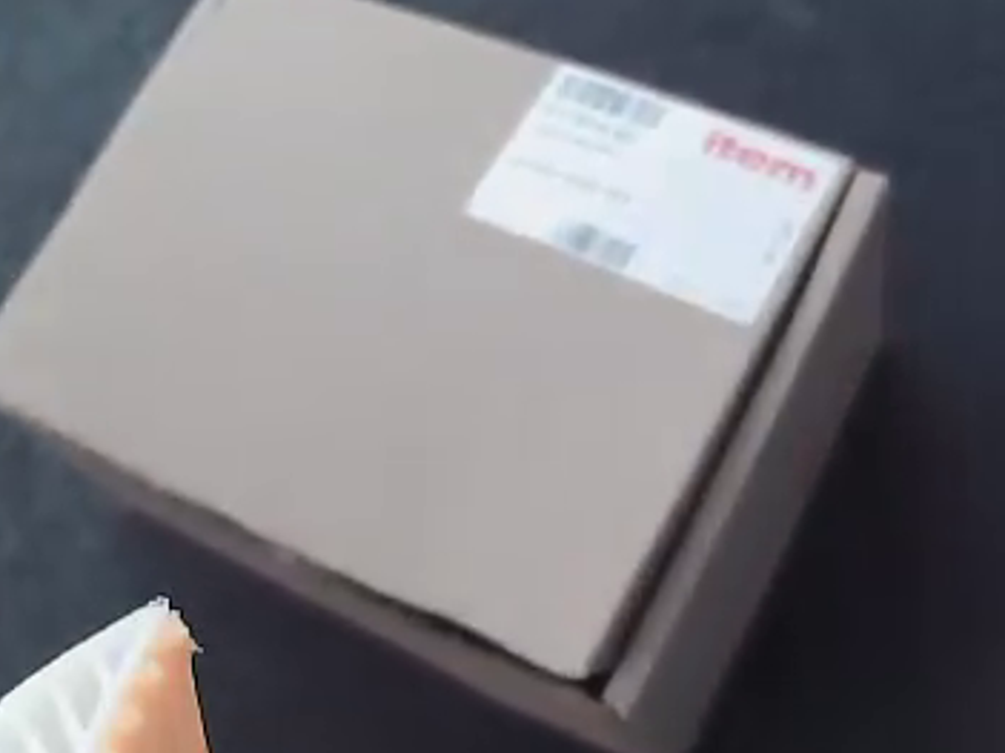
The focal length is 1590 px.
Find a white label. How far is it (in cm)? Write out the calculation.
Pixel: (657, 190)
Opposite edges: (515, 132), (797, 244)
Span in pixels = sqrt((797 - 515)^2 + (244 - 132)^2) = 303 px
True span: about 6.7 cm
Distance = focal length * true span / span in pixels = 1590 * 6.7 / 303 = 35.2 cm
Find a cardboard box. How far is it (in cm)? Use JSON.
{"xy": [473, 333], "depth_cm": 32.0}
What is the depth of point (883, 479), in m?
0.401
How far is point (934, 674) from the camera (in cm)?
38.0
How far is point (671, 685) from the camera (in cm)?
32.5
